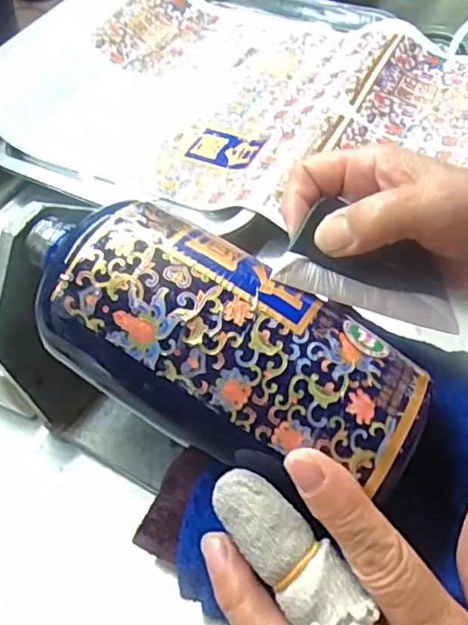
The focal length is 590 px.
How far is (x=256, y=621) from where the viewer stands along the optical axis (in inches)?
8.88

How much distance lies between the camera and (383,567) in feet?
0.691

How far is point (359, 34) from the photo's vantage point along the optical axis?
549 millimetres

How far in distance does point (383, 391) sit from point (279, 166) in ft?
0.816

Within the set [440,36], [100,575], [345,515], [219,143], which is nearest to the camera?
[345,515]

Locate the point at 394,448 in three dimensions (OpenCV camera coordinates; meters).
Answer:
(0.059, 0.049, 0.222)

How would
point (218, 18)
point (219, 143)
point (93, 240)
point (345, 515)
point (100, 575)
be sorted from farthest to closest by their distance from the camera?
point (218, 18)
point (219, 143)
point (100, 575)
point (93, 240)
point (345, 515)

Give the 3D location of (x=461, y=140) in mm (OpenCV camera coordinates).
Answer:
(186, -140, 456)

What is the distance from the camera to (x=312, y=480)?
215 millimetres

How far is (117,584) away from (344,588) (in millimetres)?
139

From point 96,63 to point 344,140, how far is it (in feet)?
0.910

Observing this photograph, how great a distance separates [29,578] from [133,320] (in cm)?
16.5

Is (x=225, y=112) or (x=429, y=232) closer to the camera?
(x=429, y=232)

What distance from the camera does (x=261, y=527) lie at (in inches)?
8.64

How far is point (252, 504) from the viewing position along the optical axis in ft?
0.733

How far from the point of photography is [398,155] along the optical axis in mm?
266

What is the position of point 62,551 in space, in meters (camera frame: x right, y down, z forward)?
(-0.086, 0.119, 0.326)

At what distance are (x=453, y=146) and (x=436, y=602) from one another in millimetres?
352

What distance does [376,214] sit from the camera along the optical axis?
0.240 meters

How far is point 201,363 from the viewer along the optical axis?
0.229 meters

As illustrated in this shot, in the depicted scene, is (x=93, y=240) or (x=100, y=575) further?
(x=100, y=575)

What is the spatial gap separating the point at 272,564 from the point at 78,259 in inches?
5.29

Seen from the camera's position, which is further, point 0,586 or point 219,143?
point 219,143
